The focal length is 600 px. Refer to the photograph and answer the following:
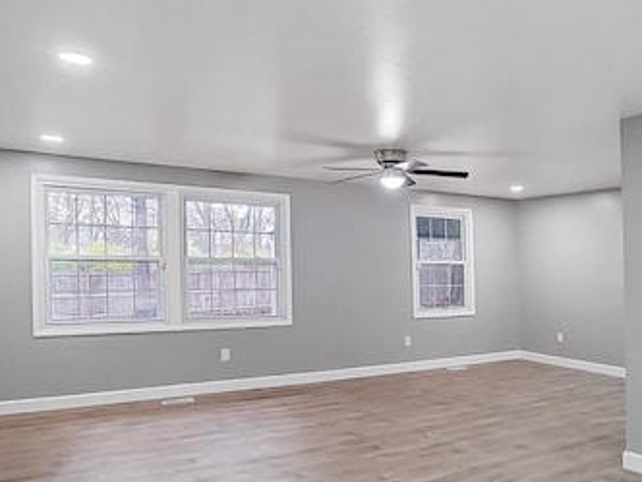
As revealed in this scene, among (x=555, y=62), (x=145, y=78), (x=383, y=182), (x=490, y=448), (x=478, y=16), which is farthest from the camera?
(x=383, y=182)

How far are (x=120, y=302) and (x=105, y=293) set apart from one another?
0.17m

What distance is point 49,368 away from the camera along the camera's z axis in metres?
6.00

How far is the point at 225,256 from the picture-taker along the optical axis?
6903mm

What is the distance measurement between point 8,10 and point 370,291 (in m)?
5.44

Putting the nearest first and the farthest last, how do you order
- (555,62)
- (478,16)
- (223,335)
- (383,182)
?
1. (478,16)
2. (555,62)
3. (383,182)
4. (223,335)

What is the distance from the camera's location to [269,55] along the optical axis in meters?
3.09

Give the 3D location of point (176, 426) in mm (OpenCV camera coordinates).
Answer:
(-1171, 1567, 5242)

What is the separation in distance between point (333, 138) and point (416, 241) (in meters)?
3.40

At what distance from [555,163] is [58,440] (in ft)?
16.4

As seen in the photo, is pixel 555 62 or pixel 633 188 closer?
pixel 555 62

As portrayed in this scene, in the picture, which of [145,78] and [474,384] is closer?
[145,78]

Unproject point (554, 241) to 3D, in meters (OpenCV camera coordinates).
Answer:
(3.30, 0.00, 8.07)

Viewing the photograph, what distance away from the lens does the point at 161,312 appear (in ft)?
21.5

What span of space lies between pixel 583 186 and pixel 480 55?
5012mm

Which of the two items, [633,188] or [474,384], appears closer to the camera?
[633,188]

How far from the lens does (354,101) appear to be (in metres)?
3.85

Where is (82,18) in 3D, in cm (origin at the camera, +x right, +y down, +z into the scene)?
(-98, -93, 278)

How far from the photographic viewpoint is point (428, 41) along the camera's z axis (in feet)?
9.14

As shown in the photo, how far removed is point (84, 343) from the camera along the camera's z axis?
6.14 meters

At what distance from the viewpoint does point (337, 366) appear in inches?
288

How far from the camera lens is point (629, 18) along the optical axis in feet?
7.88

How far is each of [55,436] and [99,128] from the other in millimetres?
2419
